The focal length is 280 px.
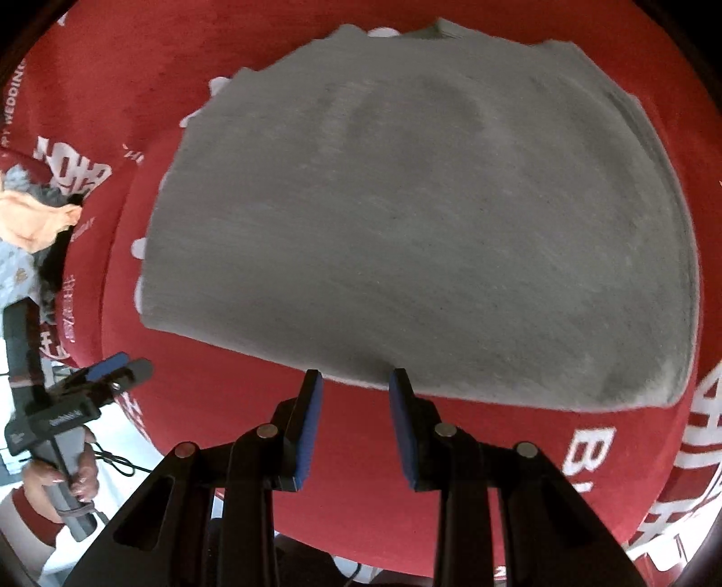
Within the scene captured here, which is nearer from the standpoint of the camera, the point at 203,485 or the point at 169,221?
the point at 203,485

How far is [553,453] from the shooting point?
117 millimetres

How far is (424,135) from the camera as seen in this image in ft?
0.413

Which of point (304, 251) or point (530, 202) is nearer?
point (530, 202)

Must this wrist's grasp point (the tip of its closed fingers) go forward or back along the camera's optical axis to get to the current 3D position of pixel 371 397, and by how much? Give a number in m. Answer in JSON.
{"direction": "forward", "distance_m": 0.028}

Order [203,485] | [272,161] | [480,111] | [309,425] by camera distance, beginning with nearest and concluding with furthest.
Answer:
[203,485]
[309,425]
[480,111]
[272,161]

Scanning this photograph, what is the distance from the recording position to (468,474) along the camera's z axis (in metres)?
0.061

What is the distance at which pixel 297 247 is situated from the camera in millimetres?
146

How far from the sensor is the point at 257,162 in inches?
6.31

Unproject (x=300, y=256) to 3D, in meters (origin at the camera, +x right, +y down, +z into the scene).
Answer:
(-0.029, -0.027, 0.144)

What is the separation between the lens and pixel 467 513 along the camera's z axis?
1.86 inches

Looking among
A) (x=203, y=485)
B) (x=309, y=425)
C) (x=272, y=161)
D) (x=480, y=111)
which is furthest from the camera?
(x=272, y=161)

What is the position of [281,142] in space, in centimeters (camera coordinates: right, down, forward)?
(-4.8, -10.9, 15.6)

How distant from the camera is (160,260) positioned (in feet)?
0.616

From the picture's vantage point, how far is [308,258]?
0.143 meters

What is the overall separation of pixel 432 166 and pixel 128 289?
0.330 meters

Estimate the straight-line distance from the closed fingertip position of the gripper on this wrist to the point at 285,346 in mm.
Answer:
44

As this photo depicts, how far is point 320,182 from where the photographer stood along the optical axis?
14.4cm

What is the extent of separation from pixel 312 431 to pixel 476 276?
0.311 feet

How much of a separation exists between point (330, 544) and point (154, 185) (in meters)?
0.417

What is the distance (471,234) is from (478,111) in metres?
0.078

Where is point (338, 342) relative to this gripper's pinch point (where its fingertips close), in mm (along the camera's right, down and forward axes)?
(-9, -19, 6)

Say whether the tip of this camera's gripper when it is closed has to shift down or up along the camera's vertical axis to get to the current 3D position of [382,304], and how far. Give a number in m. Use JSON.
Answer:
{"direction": "up", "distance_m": 0.038}

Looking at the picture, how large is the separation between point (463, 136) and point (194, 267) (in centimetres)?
19.1

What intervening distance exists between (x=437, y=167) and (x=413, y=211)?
2.8cm

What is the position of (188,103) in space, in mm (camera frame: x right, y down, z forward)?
(-210, -259, 231)

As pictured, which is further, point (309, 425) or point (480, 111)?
point (480, 111)
